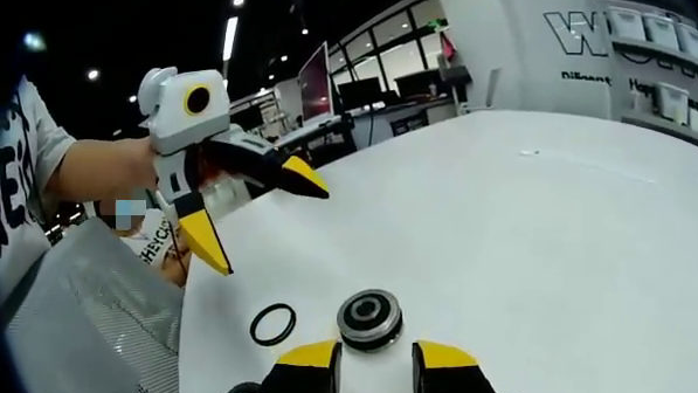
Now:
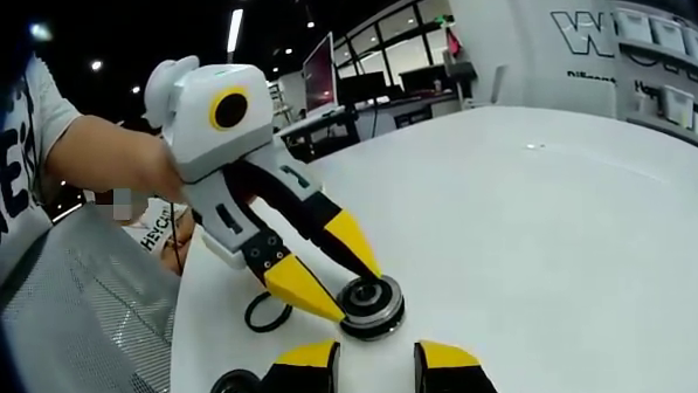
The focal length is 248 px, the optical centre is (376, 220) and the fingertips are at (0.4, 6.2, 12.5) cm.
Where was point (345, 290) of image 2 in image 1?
[346, 306]
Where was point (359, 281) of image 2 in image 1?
[359, 296]
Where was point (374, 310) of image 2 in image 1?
[374, 324]
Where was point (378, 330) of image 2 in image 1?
[377, 343]
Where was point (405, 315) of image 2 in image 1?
[403, 327]
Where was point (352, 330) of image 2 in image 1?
[353, 343]
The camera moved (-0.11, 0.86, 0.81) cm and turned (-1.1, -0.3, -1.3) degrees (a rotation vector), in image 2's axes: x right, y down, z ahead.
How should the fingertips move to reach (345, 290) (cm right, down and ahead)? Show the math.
Same point in image 1: (346, 306)
Lens distortion: small
With the camera's turn undone = (346, 306) rotated by (1.1, 0.3, 1.3) degrees = (346, 300)
Shift in y = 300 − 290 = 10 px
Pixels from centre = 300 − 220 = 80 px
Depth = (focal length × move down − pixels from centre × move ahead) ÷ shift = (248 × 0.86 − 80 × 0.81) ÷ 10 = (213.28 − 64.8) ÷ 10 = 148.48 ÷ 10 = 14.8 cm
Right of the camera = (x − centre x) × depth ÷ focal length = (345 − 376) × 14.8 ÷ 248 = -1.9 cm
Down from the camera = (y − centre y) × depth ÷ focal length = (290 − 220) × 14.8 ÷ 248 = 4.2 cm
Offset = (right, down, depth) − fingertips = (-1.9, 4.2, 14.8) − (0.4, 6.2, 12.5) = (-2.3, -2.0, 2.3) cm
Between the fingers? no
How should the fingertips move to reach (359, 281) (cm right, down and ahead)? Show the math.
Same point in image 1: (359, 296)
Lens distortion: small
With the camera's turn undone = (359, 296) rotated by (1.1, 0.3, 1.3) degrees = (359, 290)
Shift in y = 290 − 281 = 9 px, too small to triangulate
Depth ≈ 15.7 cm
Right of the camera = (x − centre x) × depth ÷ focal length = (359 − 376) × 15.7 ÷ 248 = -1.1 cm
Down from the camera = (y − centre y) × depth ÷ focal length = (281 − 220) × 15.7 ÷ 248 = 3.9 cm
Offset = (right, down, depth) − fingertips = (-1.1, 3.9, 15.7) − (0.4, 6.2, 12.5) = (-1.5, -2.3, 3.2) cm
Between the fingers? no
